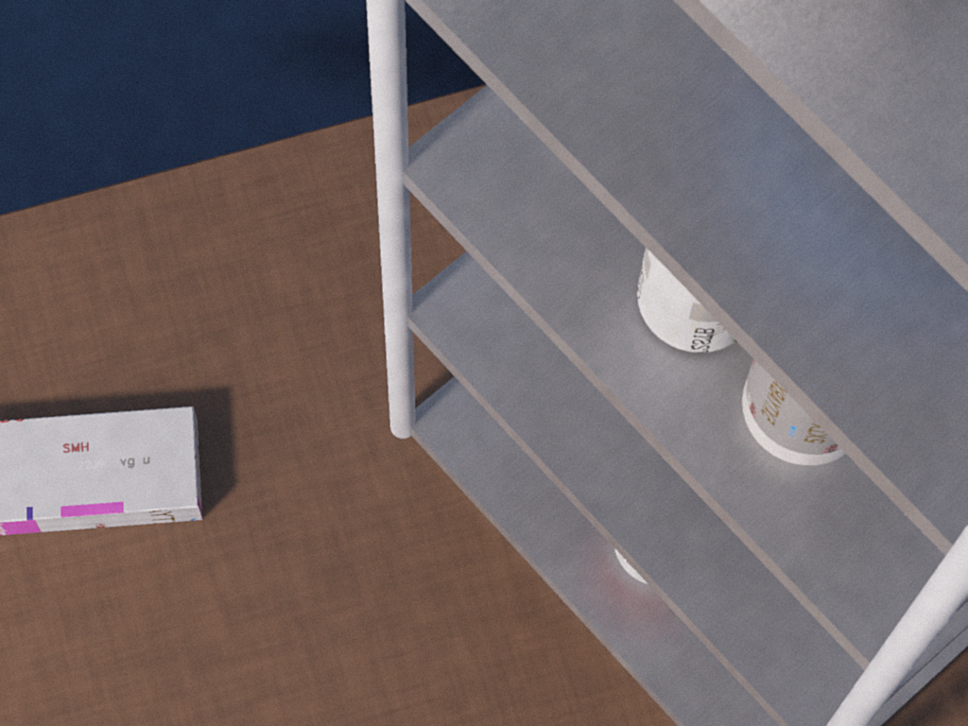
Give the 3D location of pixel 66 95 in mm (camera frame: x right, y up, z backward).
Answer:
(-325, 208, -1997)

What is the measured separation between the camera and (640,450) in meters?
1.288

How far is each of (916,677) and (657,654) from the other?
146mm

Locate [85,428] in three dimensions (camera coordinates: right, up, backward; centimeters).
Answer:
(-22.8, -3.8, -146.5)

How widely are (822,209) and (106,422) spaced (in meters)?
0.635

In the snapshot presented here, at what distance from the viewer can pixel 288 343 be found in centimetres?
151.3

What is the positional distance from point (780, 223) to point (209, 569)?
617 millimetres

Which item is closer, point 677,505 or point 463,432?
point 677,505

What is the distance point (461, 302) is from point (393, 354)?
6.6cm

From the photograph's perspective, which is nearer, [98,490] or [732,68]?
[732,68]

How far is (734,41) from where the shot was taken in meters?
0.760

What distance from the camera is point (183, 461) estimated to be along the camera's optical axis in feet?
4.787

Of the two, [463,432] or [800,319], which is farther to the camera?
[463,432]

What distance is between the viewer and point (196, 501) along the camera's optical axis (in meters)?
1.451

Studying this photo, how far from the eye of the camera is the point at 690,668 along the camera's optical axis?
4.716 feet

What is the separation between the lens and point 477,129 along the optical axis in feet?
3.759

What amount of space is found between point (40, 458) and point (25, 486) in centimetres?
1.8

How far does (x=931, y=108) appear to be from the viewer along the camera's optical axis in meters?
0.750

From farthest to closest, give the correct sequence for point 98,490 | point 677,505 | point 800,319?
1. point 98,490
2. point 677,505
3. point 800,319

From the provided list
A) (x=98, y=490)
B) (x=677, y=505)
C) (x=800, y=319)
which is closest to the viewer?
(x=800, y=319)

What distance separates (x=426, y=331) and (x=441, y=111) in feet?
0.959

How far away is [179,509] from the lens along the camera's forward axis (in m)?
1.451

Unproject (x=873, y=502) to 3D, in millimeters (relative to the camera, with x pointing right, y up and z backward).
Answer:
(166, -59, -1090)
